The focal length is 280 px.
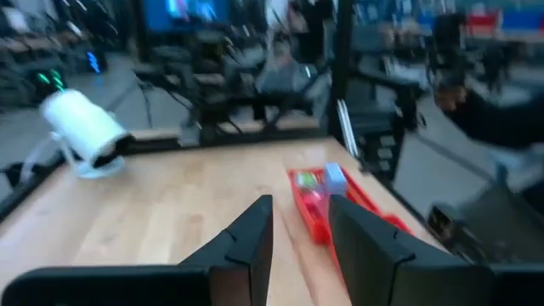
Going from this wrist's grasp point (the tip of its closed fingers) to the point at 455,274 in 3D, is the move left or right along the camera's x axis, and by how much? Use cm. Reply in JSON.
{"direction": "right", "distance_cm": 1.8}

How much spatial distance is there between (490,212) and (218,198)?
0.709 m

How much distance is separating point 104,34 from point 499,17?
5651 millimetres

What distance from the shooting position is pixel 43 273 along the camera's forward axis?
0.036 metres

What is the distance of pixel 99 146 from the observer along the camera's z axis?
56.1 cm

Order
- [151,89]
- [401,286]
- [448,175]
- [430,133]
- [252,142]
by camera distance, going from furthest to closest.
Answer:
[430,133]
[448,175]
[151,89]
[252,142]
[401,286]

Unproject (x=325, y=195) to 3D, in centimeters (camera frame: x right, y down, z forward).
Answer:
(8.9, 6.9, 48.3)

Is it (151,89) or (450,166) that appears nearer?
(151,89)

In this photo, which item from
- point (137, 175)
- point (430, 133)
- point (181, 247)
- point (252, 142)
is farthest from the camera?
point (430, 133)

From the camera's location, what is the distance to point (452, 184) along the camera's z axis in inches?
81.89

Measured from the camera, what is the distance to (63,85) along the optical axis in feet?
13.760

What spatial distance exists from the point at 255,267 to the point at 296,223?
1.405 ft

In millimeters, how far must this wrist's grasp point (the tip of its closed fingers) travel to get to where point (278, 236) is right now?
363

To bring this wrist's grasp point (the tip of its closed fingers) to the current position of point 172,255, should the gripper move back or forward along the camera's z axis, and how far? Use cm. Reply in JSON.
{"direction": "forward", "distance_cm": 30.8}

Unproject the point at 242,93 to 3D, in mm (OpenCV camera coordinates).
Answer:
(-65, -131, 573)

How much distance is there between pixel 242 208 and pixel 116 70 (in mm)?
5472

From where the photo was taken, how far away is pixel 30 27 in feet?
12.824

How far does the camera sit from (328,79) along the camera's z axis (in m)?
0.745

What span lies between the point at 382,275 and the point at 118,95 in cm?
447.0

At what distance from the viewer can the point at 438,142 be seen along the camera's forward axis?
272.7cm

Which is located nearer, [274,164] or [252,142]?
[274,164]

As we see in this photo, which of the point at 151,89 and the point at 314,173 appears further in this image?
the point at 151,89

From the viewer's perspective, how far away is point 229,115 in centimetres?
75.8

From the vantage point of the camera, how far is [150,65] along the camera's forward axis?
1102mm

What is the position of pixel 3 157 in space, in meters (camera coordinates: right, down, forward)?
(-2.437, 0.016, 2.460)

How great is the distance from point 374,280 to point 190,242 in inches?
16.48

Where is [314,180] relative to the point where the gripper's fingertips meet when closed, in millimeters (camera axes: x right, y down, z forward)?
(65, 27, 400)
